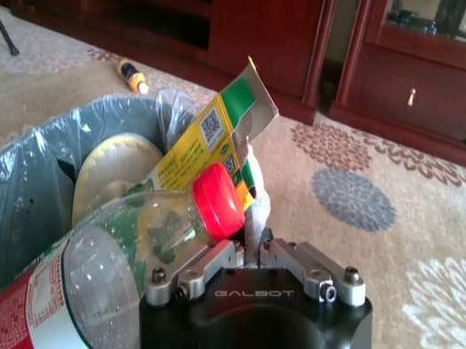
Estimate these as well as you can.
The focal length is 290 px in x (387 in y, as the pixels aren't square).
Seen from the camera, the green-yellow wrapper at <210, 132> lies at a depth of 0.22 m.
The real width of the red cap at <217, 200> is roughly 0.02 m.
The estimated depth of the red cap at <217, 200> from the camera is 0.16 m.
